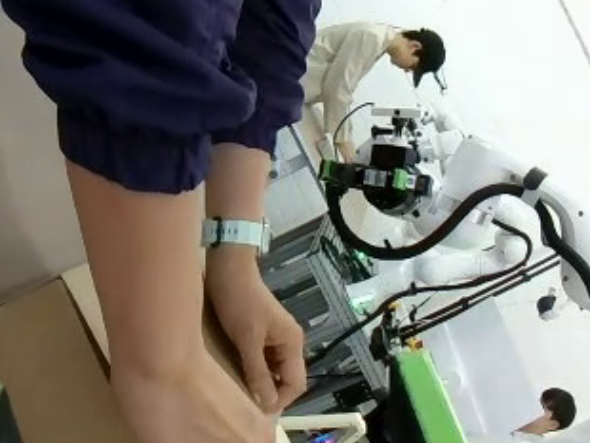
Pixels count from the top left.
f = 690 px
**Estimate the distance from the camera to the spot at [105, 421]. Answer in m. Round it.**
0.4 m.

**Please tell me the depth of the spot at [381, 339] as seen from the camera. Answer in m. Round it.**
2.7 m.

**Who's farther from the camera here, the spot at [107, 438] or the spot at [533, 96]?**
The spot at [533, 96].

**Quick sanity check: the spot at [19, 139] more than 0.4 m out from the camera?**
Yes.

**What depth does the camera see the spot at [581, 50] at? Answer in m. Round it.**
3.8 m.

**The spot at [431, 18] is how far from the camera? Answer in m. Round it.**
4.0 m.

